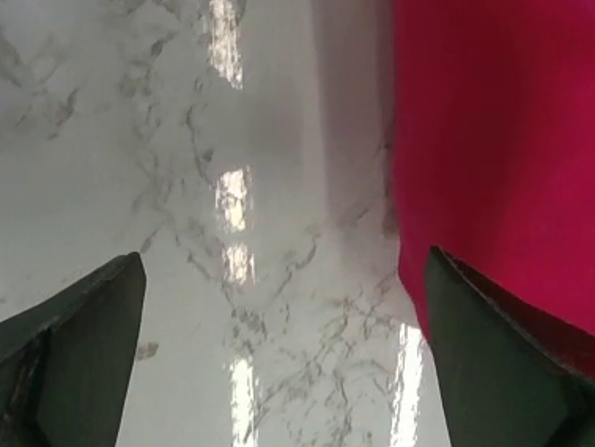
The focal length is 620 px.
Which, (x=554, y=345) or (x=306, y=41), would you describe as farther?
(x=306, y=41)

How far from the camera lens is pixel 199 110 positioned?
0.551 feet

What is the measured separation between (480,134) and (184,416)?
0.132m

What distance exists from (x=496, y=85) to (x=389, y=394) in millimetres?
138

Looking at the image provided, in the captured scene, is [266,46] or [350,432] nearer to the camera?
[266,46]

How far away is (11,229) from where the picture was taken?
161 mm

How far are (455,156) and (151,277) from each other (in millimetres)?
94

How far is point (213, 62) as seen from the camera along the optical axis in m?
0.164

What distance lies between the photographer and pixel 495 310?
0.107 metres

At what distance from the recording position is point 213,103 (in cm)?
16.9

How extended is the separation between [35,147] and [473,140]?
0.368ft

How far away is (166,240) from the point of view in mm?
180

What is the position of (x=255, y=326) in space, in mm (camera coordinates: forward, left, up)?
(205, 14, -34)

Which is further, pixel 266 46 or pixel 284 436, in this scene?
pixel 284 436

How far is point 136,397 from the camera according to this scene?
0.650 feet

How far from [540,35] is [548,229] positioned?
4.9cm

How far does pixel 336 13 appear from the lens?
172mm

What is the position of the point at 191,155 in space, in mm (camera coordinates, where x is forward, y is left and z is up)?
(172, 30, 19)

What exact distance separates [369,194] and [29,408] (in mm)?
135

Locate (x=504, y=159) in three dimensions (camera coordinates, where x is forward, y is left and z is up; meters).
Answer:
(0.153, -0.051, 0.016)

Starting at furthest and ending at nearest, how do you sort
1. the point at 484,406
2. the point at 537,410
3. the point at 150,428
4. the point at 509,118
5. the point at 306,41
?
the point at 150,428
the point at 306,41
the point at 509,118
the point at 484,406
the point at 537,410

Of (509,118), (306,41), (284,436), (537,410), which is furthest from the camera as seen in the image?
(284,436)

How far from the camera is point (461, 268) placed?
134 mm
